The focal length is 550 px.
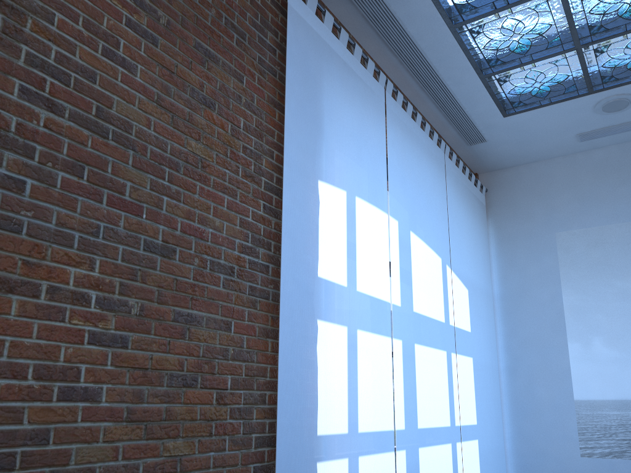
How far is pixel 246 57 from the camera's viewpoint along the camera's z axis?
2970mm

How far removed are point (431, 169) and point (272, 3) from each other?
234 centimetres

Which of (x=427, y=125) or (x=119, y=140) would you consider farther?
(x=427, y=125)

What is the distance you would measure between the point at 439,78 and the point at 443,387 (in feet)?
8.72

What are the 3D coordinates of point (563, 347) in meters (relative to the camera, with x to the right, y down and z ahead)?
(2.62, 0.94, 5.78)

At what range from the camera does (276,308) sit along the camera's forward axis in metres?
2.89

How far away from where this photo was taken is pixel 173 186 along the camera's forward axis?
2378mm

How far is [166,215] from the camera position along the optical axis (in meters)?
2.32

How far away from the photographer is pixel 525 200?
635 centimetres

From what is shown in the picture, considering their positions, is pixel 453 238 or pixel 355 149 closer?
pixel 355 149

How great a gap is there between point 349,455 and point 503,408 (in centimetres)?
341

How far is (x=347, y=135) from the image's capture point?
3.69 meters

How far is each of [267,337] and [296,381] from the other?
0.28m

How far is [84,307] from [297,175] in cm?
151

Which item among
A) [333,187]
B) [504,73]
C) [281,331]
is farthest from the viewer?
[504,73]

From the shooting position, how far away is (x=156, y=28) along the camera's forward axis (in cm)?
242

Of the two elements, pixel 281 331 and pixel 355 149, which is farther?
pixel 355 149

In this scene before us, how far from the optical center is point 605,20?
407 cm

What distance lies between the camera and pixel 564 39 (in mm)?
4289

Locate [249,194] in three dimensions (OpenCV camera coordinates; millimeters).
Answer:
(-340, -331, 2825)

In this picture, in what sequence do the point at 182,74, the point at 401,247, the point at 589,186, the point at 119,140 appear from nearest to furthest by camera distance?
the point at 119,140, the point at 182,74, the point at 401,247, the point at 589,186

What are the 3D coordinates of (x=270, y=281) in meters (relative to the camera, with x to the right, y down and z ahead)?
(-0.24, 0.12, 2.87)

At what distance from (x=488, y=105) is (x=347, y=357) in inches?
124
